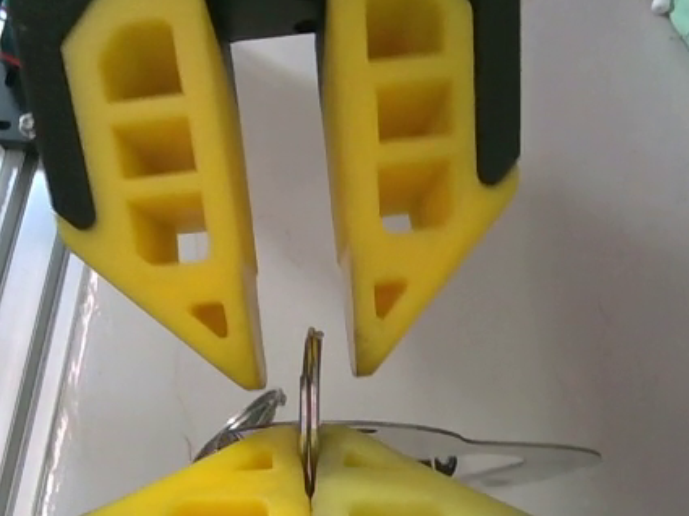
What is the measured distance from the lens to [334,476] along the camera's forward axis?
7.6cm

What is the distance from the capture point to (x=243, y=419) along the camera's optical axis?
0.30m

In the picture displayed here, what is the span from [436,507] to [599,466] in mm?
290

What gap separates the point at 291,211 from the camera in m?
0.36

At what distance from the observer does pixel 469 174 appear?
0.306 ft

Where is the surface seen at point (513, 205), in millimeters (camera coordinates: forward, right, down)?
(379, 98, -31)

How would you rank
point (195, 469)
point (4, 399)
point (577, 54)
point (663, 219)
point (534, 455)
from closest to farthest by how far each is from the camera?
1. point (195, 469)
2. point (4, 399)
3. point (534, 455)
4. point (663, 219)
5. point (577, 54)

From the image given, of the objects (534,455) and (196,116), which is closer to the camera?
(196,116)

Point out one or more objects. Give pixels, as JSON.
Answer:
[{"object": "keyring", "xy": [310, 404]}]

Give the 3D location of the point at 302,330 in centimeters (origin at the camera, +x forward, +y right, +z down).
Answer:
(33.2, -2.2, 3.7)

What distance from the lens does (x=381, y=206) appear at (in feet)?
0.33

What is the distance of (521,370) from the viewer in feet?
1.12

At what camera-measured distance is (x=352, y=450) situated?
8.4 centimetres

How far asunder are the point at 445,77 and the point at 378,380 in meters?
0.25

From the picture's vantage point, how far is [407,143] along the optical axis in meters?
0.09

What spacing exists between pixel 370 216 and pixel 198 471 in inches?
1.63

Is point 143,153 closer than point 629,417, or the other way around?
point 143,153

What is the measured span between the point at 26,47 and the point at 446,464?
0.922ft
